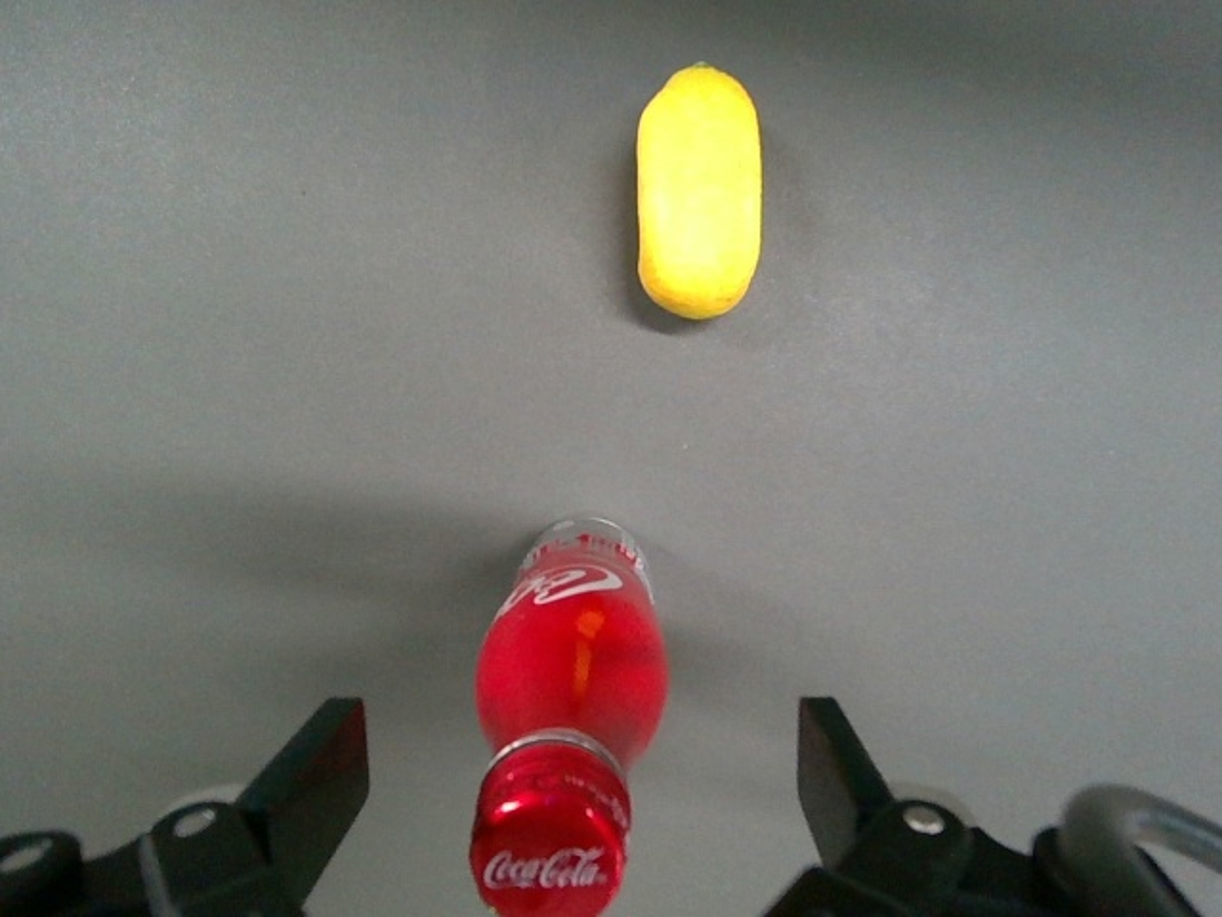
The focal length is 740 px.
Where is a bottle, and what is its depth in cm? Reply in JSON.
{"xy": [569, 673], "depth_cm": 16.5}
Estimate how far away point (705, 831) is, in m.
0.310
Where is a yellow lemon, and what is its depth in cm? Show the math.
Position in the image: (697, 134)
Opposite edges: (698, 63), (698, 318)
Size in pixels = 318 − 63 = 255 px
Physical size ≈ 8.4 cm
Depth = focal length × physical size / size in pixels = 740 × 8.4 / 255 = 24.4 cm
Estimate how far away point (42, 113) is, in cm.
27.0
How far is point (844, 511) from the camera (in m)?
0.298
